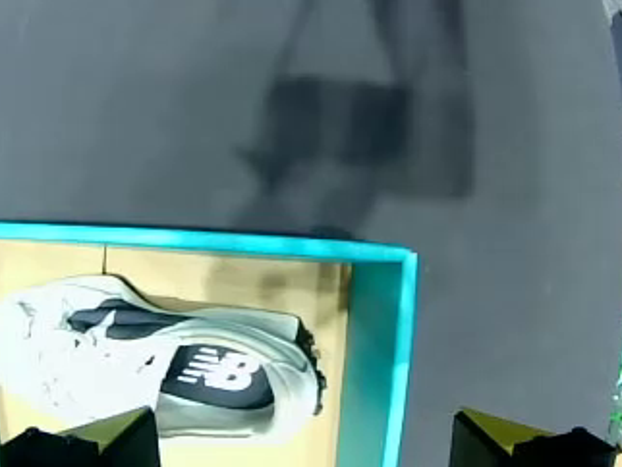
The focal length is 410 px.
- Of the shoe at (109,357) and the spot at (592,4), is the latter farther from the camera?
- Yes.
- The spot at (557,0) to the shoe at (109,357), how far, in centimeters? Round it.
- Roughly 59 cm in a straight line.
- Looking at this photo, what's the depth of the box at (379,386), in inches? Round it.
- I'd estimate 9 in.
